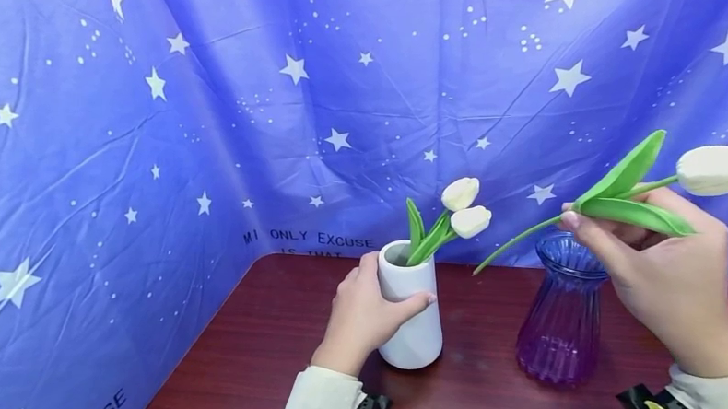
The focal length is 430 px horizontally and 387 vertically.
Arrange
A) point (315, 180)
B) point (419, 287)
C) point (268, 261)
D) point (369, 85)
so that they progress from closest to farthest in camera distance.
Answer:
point (419, 287), point (369, 85), point (315, 180), point (268, 261)

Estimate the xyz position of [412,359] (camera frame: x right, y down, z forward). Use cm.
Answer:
(6.6, 23.6, 58.3)

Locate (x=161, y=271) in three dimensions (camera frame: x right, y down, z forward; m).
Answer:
(-0.267, 0.098, 0.582)

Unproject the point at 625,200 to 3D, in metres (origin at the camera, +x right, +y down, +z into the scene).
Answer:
(0.182, -0.003, 0.294)

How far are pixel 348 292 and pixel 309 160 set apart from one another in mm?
323

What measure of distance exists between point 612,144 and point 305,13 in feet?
1.60

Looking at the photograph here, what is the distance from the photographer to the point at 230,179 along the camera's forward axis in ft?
2.54

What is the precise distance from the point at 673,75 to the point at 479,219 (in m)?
0.41

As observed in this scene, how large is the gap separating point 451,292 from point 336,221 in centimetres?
25.5

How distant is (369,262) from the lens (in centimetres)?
53.2

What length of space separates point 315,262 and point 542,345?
474mm

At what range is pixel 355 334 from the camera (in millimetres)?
454

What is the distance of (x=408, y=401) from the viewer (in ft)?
1.84

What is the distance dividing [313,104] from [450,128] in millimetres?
218

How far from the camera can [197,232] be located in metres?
0.69

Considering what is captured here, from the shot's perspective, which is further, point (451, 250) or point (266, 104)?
point (451, 250)

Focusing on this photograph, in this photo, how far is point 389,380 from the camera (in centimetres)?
59.0

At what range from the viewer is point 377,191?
2.449 ft

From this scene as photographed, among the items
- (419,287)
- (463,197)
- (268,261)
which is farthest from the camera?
(268,261)

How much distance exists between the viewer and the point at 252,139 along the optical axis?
0.73m

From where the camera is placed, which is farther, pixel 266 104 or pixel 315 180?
pixel 315 180

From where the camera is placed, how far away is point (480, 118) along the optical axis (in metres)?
0.62
